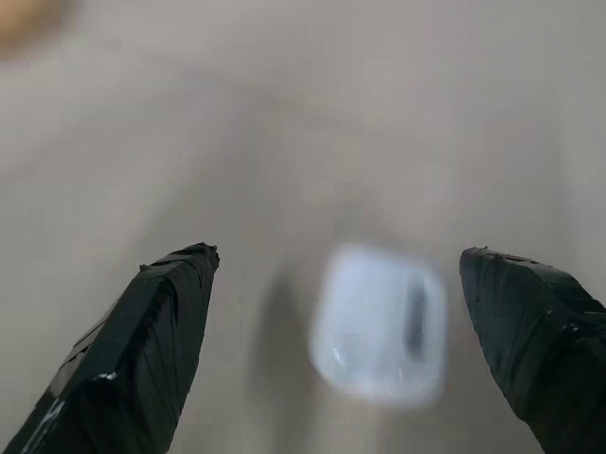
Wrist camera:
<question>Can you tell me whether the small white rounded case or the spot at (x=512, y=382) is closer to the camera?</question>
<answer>The spot at (x=512, y=382)</answer>
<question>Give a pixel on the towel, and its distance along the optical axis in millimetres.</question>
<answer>No towel in view, so I can't say.</answer>
